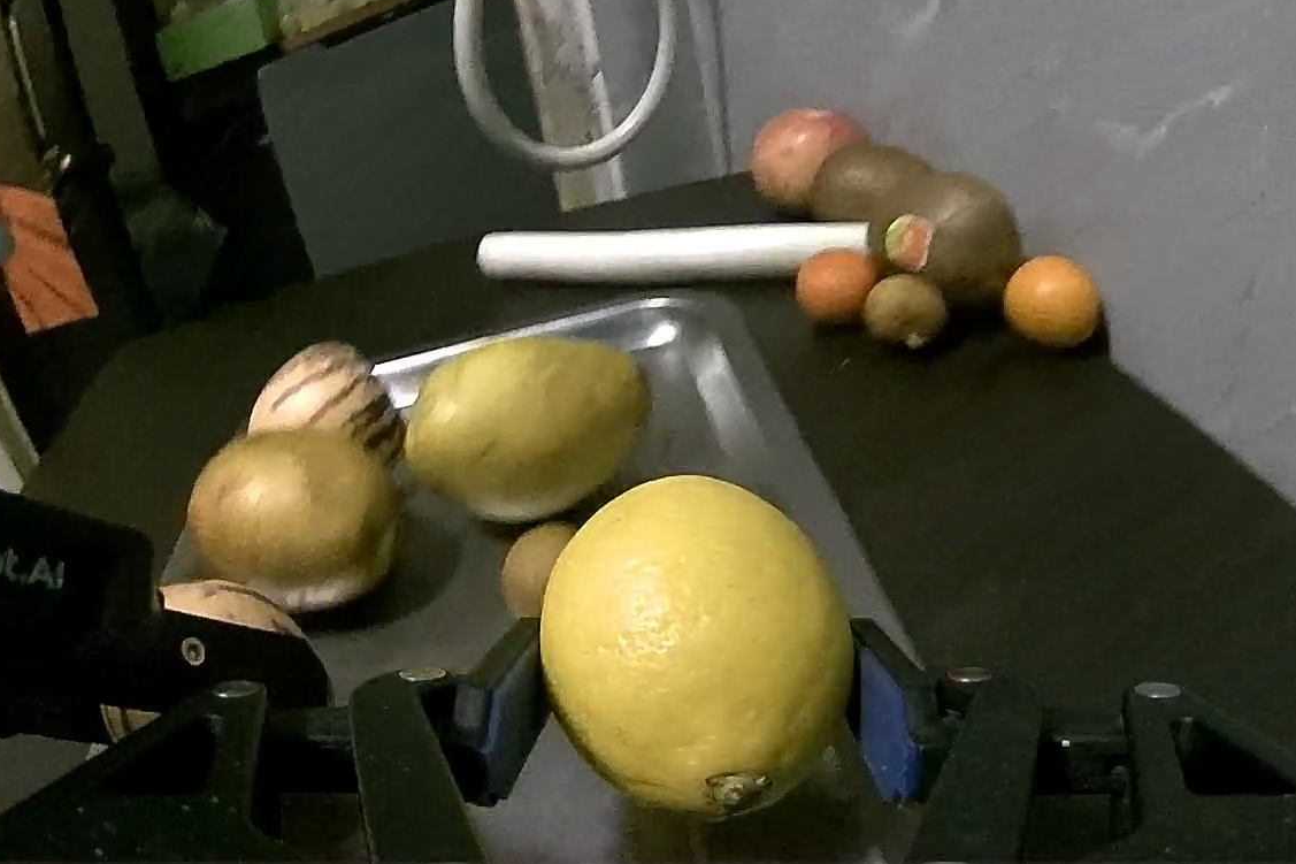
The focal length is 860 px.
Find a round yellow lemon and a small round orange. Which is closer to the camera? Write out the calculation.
Round yellow lemon: pixel (697, 652), depth: about 11.1 cm
Small round orange: pixel (1055, 305), depth: about 27.8 cm
Depths: 11.1 < 27.8
Closer: round yellow lemon
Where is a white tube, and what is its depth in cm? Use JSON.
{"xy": [722, 252], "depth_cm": 37.2}
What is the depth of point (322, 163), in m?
1.021
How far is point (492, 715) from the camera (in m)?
0.101
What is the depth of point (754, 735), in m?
0.110
